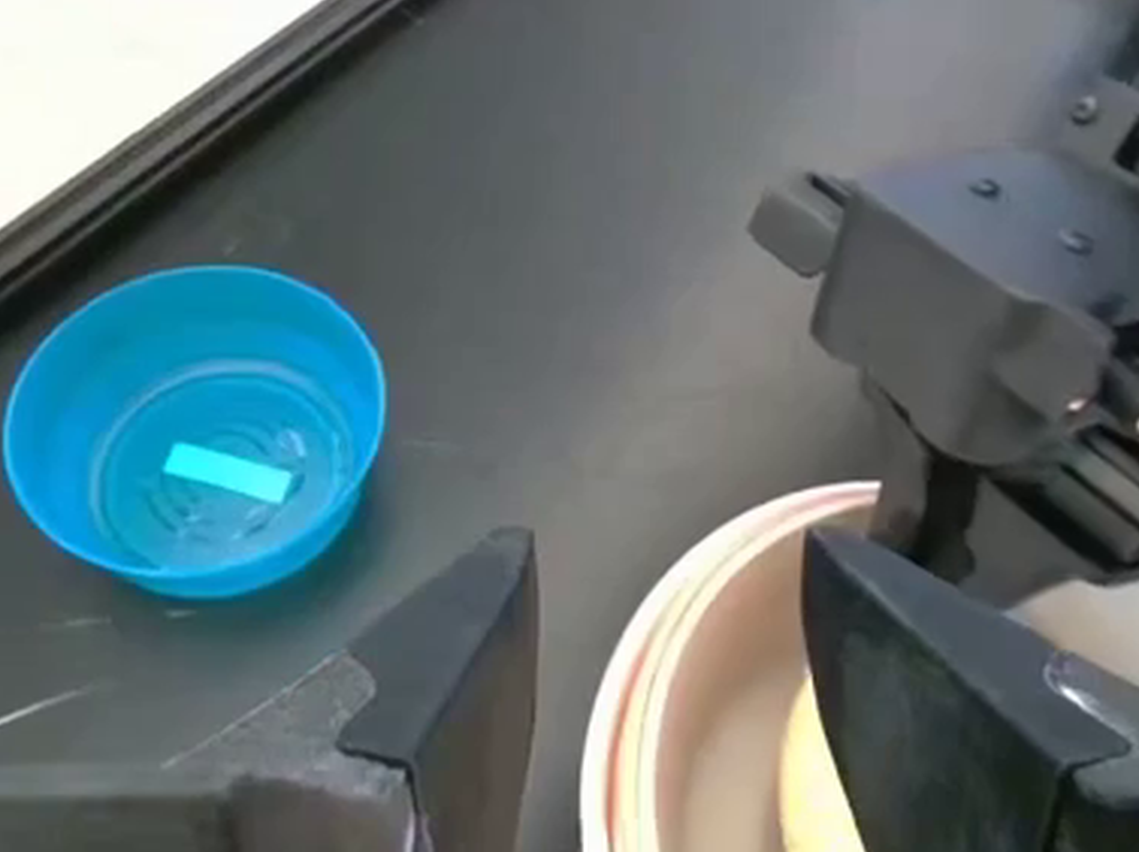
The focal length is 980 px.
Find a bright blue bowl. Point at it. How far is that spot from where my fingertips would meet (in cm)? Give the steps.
Where the fingertips would meet: pixel (670, 576), depth ~ 11.0 cm
Bright blue bowl: pixel (191, 436), depth ~ 37.2 cm
Ahead = object depth - fingertip depth = 37.2 - 11.0 = 26.2 cm
Right of the fingertips ~ -15.8 cm
Down from the fingertips ~ -0.7 cm
Straight-line distance = sqrt(ahead**2 + right**2 + down**2) = sqrt(26.2**2 + (-15.8)**2 + (-0.7)**2) = 30.6 cm
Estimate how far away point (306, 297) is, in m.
0.36
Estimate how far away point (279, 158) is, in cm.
45.9
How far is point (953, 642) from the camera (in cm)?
7.6
